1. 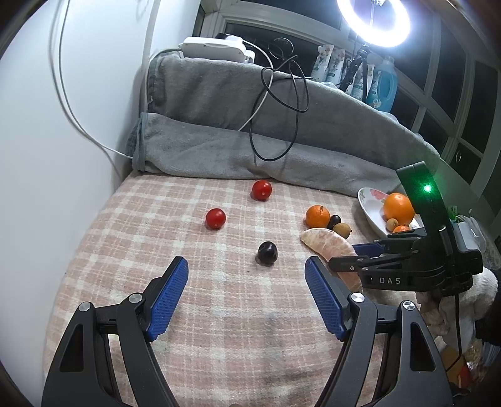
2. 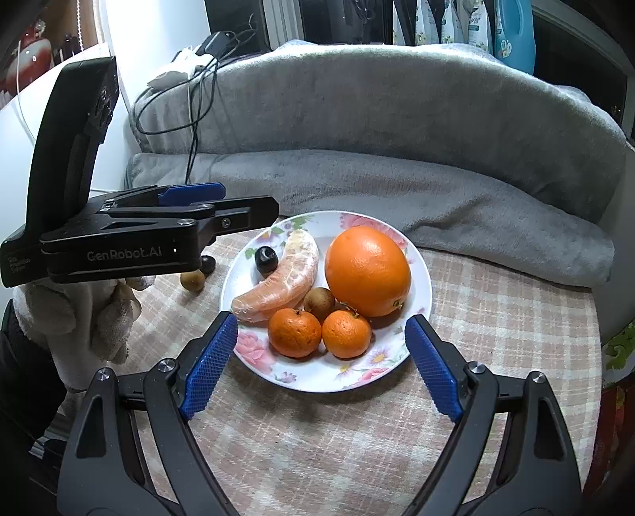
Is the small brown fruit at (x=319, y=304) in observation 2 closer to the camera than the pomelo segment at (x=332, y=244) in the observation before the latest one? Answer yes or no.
Yes
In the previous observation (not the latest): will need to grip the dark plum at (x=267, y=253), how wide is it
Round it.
About 1 in
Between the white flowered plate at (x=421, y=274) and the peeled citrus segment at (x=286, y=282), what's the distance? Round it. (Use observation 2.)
About 5 in
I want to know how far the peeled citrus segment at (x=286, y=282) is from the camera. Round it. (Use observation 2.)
About 8 in
